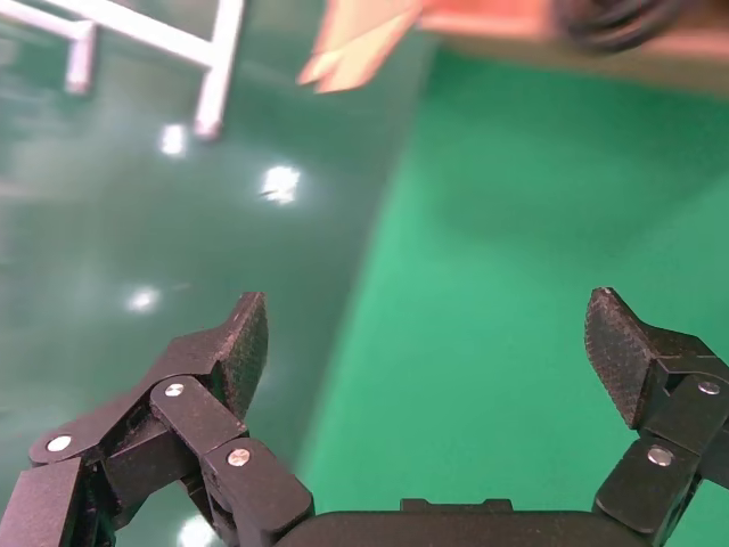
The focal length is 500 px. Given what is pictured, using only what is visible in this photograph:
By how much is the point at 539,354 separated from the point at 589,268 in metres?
0.057

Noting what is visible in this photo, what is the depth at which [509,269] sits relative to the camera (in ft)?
0.948

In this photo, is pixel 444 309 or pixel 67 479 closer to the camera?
pixel 67 479

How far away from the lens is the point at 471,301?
12.01 inches

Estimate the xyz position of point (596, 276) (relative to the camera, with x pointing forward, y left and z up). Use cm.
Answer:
(25.7, -12.4, -0.2)

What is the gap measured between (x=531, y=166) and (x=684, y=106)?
8.0cm

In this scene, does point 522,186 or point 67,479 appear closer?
point 67,479

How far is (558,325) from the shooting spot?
10.63 inches

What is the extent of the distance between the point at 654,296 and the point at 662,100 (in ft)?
0.324

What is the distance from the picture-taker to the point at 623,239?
250mm

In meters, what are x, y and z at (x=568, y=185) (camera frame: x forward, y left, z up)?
(0.267, -0.113, 0.049)

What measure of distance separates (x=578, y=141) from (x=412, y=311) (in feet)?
0.480

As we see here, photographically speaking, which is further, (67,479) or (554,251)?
(554,251)

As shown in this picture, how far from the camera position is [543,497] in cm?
27.5

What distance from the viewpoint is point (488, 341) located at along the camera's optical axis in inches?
11.71

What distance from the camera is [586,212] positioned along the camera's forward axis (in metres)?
0.261

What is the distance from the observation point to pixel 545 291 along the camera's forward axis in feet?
0.902
